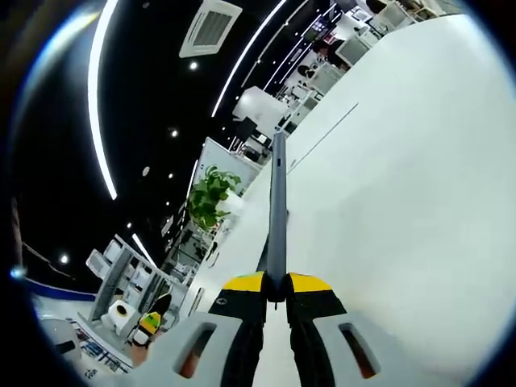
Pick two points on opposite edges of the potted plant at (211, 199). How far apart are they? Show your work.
Real size ≈ 33.5 cm
Edge pixels: (197, 225), (227, 171)
Size in pixels = √((227 − 197)² + (225 − 171)²) = 62 px
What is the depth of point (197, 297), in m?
0.575
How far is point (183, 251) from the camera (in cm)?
494.8
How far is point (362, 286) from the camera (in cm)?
9.2
